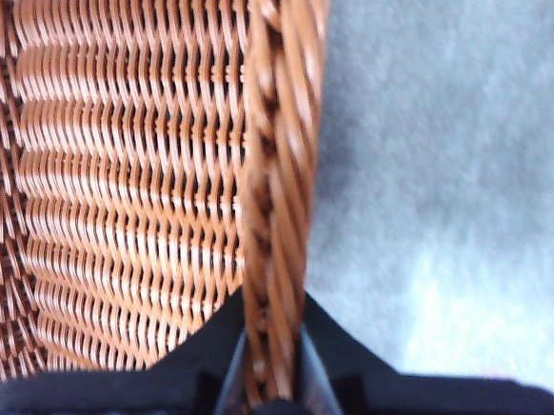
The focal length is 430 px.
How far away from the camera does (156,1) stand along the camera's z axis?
0.157 meters

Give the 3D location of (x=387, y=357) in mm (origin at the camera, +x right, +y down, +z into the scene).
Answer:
(40, 54, 155)

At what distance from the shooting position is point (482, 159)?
0.128 metres

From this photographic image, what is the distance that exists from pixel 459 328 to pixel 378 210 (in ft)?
0.154

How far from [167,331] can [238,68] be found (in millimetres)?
112

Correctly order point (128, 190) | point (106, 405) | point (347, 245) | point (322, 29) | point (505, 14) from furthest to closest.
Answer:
1. point (128, 190)
2. point (347, 245)
3. point (505, 14)
4. point (322, 29)
5. point (106, 405)

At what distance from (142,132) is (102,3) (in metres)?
0.052

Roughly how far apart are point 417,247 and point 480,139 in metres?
0.039

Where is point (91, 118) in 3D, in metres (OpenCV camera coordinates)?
(-0.078, -0.037, 0.181)

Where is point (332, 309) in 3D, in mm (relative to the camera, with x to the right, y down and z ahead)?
(21, 38, 160)

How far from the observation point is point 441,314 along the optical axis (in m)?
0.144

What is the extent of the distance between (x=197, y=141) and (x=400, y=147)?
73 mm

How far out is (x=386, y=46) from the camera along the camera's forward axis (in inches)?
5.17

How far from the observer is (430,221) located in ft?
0.453

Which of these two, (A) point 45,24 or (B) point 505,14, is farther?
(A) point 45,24

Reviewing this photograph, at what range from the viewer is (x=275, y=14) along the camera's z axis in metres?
0.084

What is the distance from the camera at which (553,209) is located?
0.124 meters

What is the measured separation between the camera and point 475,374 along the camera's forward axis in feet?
0.472

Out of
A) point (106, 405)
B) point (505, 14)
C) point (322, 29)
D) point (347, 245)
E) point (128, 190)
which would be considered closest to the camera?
point (106, 405)

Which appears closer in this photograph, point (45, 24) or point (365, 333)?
point (365, 333)

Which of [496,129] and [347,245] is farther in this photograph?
[347,245]

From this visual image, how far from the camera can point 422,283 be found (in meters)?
0.144

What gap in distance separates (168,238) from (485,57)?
128mm
